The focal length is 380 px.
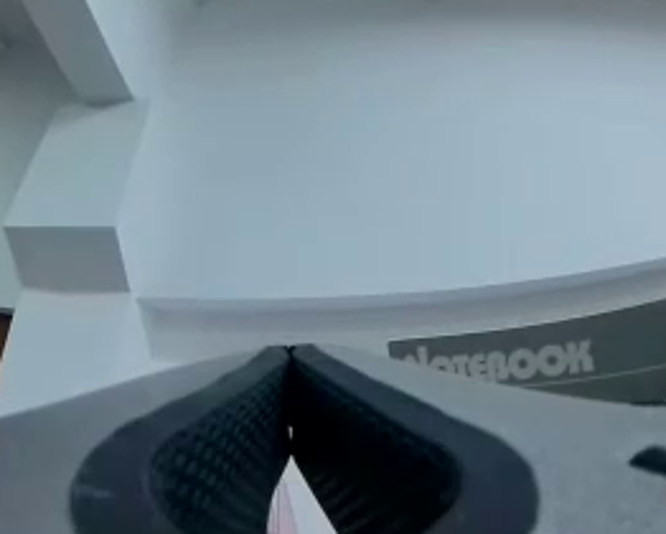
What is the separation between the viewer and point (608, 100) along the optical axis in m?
1.354

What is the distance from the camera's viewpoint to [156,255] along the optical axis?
1.104 meters

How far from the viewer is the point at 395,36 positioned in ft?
4.962

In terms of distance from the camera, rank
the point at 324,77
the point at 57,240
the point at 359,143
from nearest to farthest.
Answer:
the point at 57,240 < the point at 359,143 < the point at 324,77

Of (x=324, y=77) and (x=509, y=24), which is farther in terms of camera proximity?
(x=509, y=24)

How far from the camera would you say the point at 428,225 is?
3.771ft

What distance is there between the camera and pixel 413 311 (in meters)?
1.202

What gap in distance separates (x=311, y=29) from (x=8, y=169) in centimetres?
153.5

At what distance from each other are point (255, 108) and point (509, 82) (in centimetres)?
104.3

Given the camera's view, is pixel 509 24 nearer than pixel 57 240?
No

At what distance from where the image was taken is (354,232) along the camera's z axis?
114.0 cm

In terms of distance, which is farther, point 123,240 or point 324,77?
point 324,77

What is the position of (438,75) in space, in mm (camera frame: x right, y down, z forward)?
(450, -755, 1410)

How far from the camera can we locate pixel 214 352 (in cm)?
116.0

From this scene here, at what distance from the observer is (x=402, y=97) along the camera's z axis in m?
1.356

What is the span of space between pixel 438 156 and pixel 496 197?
0.234 meters

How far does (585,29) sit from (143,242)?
2.246 meters

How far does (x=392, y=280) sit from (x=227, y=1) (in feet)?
5.649

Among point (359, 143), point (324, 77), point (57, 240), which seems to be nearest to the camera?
point (57, 240)

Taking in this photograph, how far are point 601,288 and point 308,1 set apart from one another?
181.9 centimetres

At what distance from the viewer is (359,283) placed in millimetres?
1081

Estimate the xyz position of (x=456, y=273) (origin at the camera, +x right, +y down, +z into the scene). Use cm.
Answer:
(34.5, 2.5, 109.1)

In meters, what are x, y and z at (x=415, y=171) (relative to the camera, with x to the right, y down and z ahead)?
(0.274, -0.302, 1.222)
